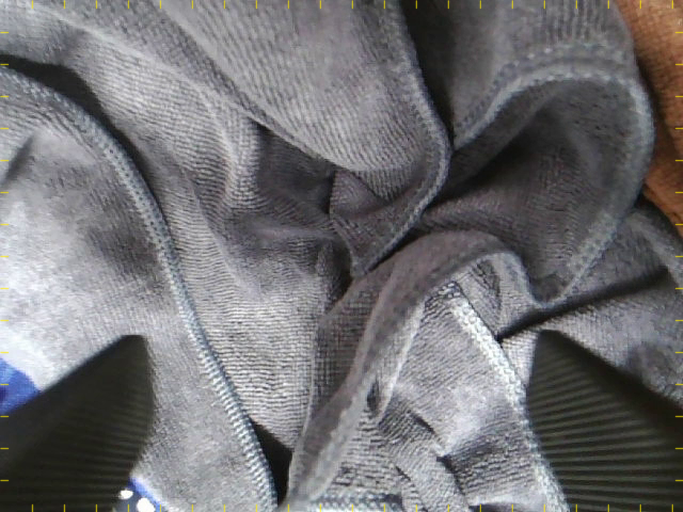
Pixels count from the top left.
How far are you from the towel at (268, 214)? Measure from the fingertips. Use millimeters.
58 millimeters.
